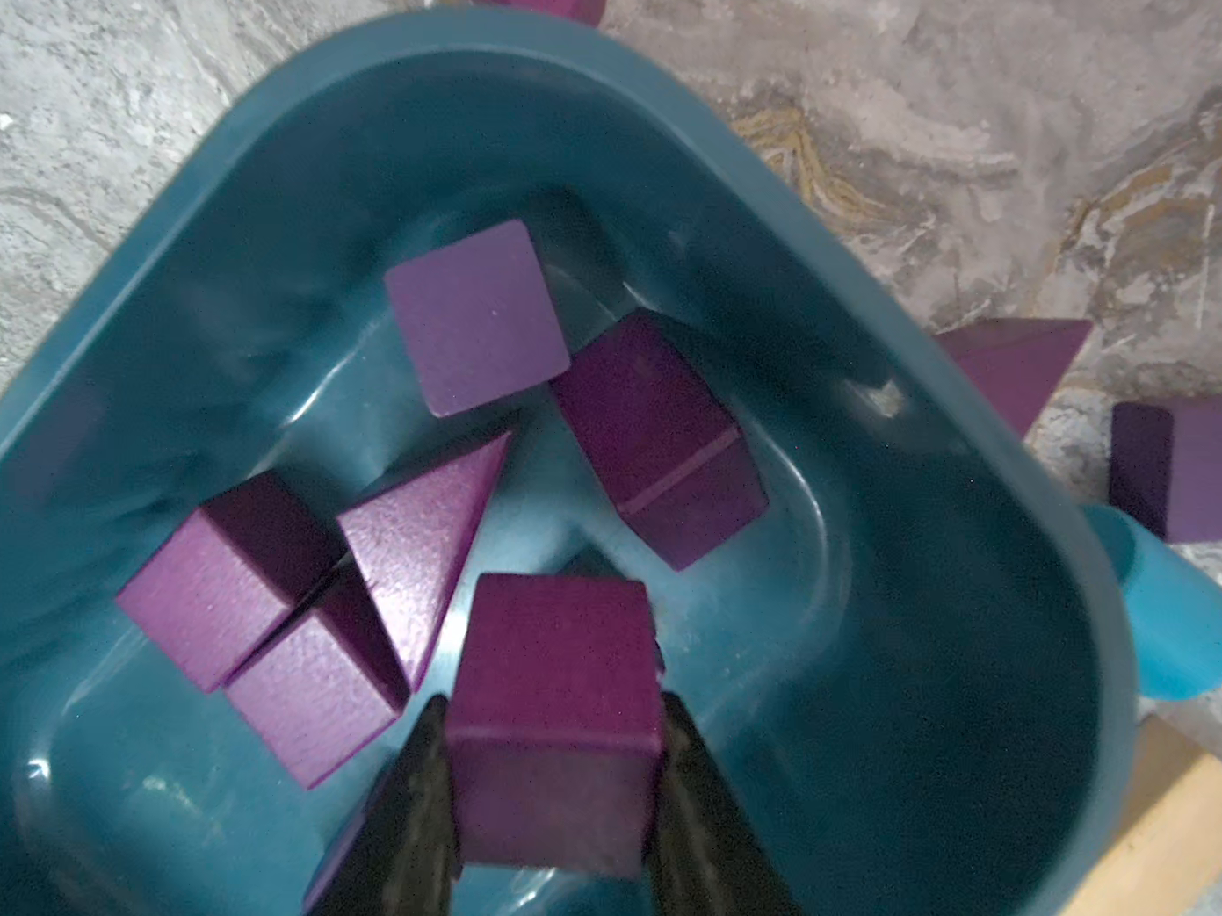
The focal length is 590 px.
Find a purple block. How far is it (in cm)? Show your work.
Pixel: (553, 719)
Endpoints: (448, 711), (661, 731)
Size in pixels = sqrt((661 - 448)^2 + (731 - 711)^2) = 214 px
Real size: about 2.9 cm
Distance from the camera = focal length * real size / size in pixels = 590 * 2.9 / 214 = 8.0 cm
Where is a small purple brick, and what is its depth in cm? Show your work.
Pixel: (413, 525)
Endpoints: (338, 517), (464, 563)
Size in pixels = sqrt((464 - 338)^2 + (563 - 517)^2) = 134 px
Real size: about 2.7 cm
Distance from the camera = focal length * real size / size in pixels = 590 * 2.7 / 134 = 11.9 cm
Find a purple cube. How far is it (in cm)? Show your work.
Pixel: (249, 555)
Endpoints: (181, 526), (280, 623)
Size in pixels = sqrt((280 - 181)^2 + (623 - 526)^2) = 139 px
Real size: about 2.8 cm
Distance from the camera = focal length * real size / size in pixels = 590 * 2.8 / 139 = 11.9 cm
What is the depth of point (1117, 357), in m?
0.143
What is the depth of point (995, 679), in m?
0.111
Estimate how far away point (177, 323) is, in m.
0.098
